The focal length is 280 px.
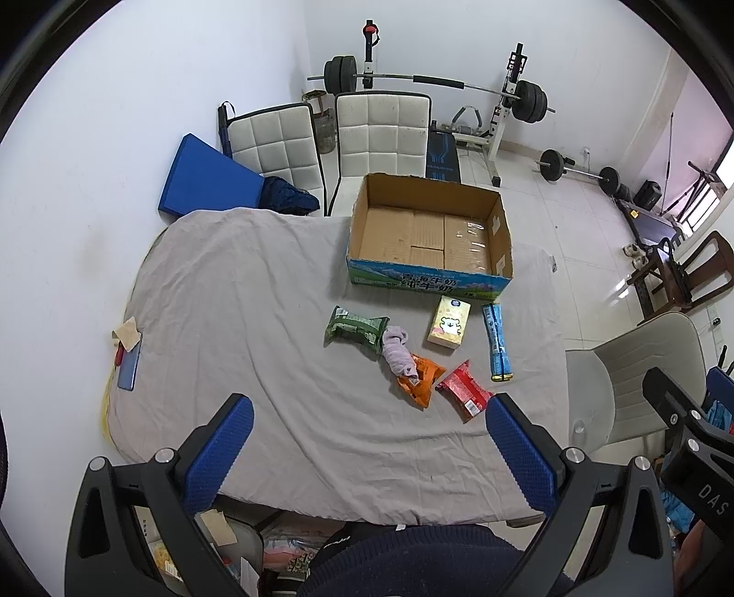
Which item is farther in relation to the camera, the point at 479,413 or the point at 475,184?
the point at 475,184

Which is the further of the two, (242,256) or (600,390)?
(600,390)

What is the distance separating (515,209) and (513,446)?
201.3 centimetres

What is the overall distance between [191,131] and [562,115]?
259.3cm

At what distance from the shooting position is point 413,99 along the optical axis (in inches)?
34.22

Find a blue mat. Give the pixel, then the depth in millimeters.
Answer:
[207,182], 786 millimeters

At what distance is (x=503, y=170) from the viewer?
6.178 ft

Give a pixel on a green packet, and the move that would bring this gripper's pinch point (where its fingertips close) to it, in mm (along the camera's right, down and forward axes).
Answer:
(356,327), offset (-26, -6, 399)

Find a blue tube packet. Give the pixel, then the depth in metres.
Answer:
[497,342], 0.534 metres

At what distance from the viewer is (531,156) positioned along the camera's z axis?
1.979 meters

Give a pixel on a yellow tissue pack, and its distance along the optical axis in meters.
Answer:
(450, 323), 0.530 meters

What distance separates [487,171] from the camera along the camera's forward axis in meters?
1.857

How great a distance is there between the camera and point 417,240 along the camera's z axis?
654 mm

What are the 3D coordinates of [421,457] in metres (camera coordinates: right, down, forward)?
(0.093, 0.264, 0.459)

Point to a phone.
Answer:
(127, 363)

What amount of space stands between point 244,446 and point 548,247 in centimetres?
190.8

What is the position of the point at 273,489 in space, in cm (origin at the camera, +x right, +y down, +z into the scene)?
(-18.2, 33.4, 43.0)

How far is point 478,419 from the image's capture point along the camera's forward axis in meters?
0.486

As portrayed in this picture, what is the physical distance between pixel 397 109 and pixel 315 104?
3.638 ft

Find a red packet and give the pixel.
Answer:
(464, 391)

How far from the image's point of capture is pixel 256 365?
53.4 cm

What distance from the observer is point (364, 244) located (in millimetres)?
649

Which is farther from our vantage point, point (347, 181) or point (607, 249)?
point (607, 249)
